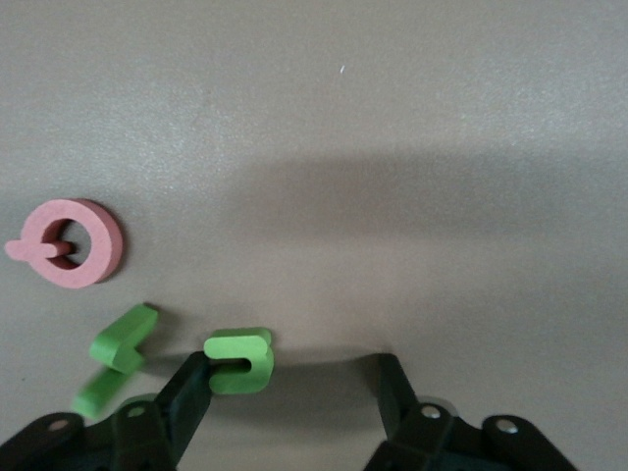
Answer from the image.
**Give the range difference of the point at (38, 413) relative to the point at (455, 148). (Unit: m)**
0.02 m, approximately.

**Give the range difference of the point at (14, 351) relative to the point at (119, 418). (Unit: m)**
0.04 m, approximately.

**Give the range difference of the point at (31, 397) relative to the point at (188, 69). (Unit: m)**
0.02 m, approximately.

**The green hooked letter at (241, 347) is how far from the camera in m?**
Roughly 0.14 m.

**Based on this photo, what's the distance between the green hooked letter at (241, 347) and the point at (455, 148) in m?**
Estimated: 0.10 m.

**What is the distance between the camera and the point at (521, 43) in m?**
It's about 0.13 m away.

